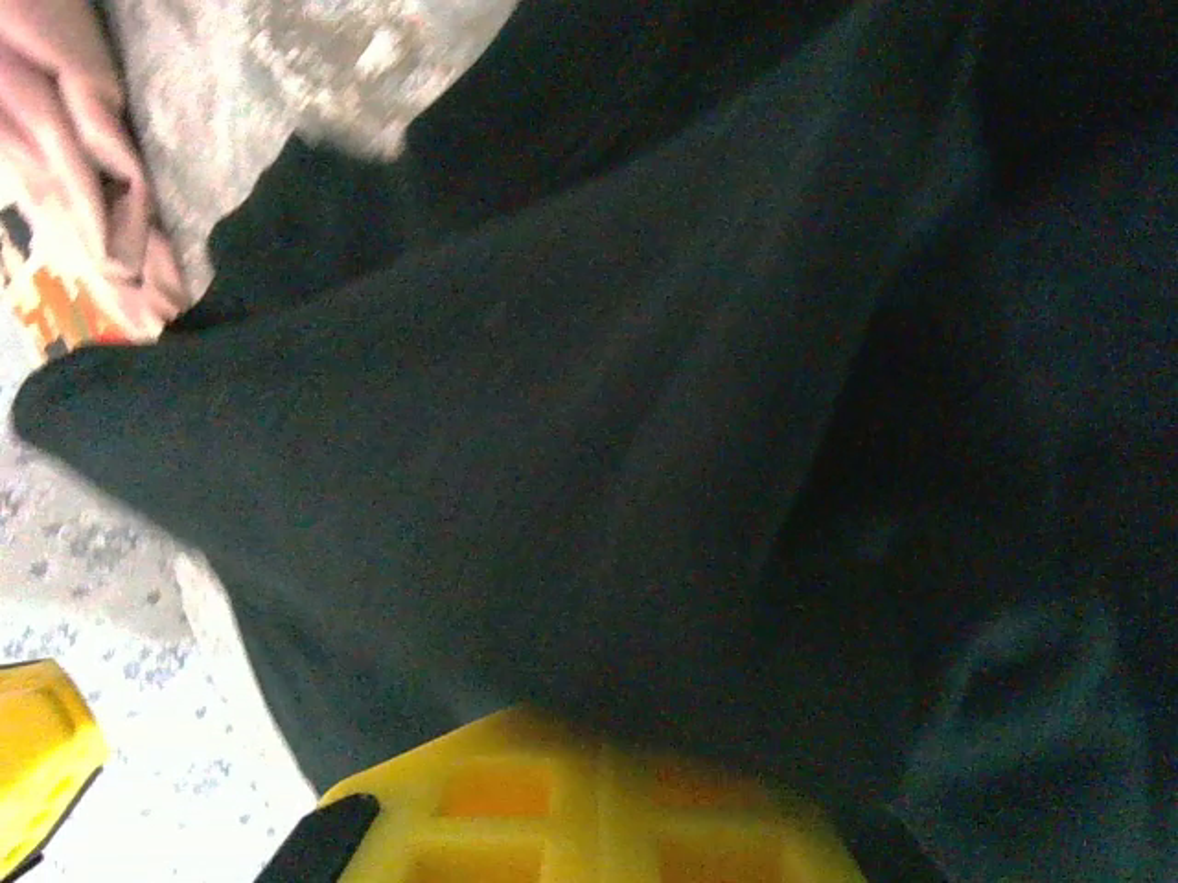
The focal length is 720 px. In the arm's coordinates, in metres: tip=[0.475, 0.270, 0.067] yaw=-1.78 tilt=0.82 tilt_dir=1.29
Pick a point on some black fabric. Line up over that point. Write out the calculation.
Black fabric: pixel (709, 409)
Where the gripper would land: (781, 585)
Gap right in the image ≈ 0.004 m
Gap up in the image ≈ 0.039 m
Image right, in the arm's axes = (cos(yaw), sin(yaw)) = (cos(-1.78), sin(-1.78)) = (-0.208, -0.978)
Image up, in the arm's axes = (-sin(yaw), cos(yaw)) = (0.978, -0.208)
Move = gap right · image right + gap up · image up = 0.004 · (-0.208, -0.978) + 0.039 · (0.978, -0.208) = (0.037, -0.012) m
Goal = tip + move = (0.475, 0.270) + (0.037, -0.012) = (0.512, 0.258) m
Length of the move = √(0.037² + (-0.012)²) = 0.039 m
Lined up before moving (within 0.02 m)? 0.039 ≥ 0.02, so no
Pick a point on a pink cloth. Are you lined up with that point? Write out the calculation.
Pink cloth: pixel (67, 146)
Where the gripper would land: (781, 585)
Gap right in the image ≈ -0.299 m
Gap up in the image ≈ 0.075 m
Image right, in the arm's axes = (cos(yaw), sin(yaw)) = (cos(-1.78), sin(-1.78)) = (-0.208, -0.978)
Image up, in the arm's axes = (-sin(yaw), cos(yaw)) = (0.978, -0.208)
Move = gap right · image right + gap up · image up = -0.299 · (-0.208, -0.978) + 0.075 · (0.978, -0.208) = (0.136, 0.277) m
Goal = tip + move = (0.475, 0.270) + (0.136, 0.277) = (0.611, 0.547) m
Length of the move = √(0.136² + 0.277²) = 0.309 m
Lined up (within 0.02 m)? 0.309 ≥ 0.02, so no
